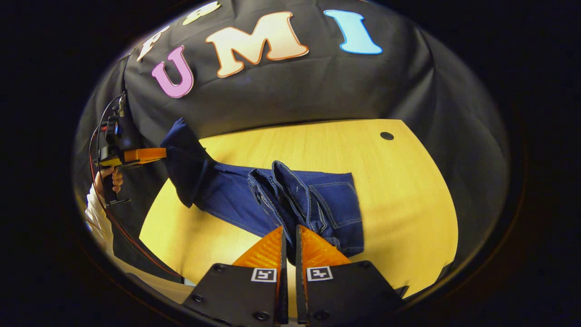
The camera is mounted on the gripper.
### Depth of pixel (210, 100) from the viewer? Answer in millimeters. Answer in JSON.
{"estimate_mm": 521}

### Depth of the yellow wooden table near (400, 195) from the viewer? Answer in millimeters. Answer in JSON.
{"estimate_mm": 298}

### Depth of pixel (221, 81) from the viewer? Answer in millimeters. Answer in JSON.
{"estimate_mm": 449}

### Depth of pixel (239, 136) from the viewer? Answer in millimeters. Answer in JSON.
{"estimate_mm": 677}

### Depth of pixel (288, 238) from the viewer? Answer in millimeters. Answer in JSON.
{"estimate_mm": 110}

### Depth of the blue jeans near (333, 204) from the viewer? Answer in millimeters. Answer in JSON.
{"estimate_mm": 308}

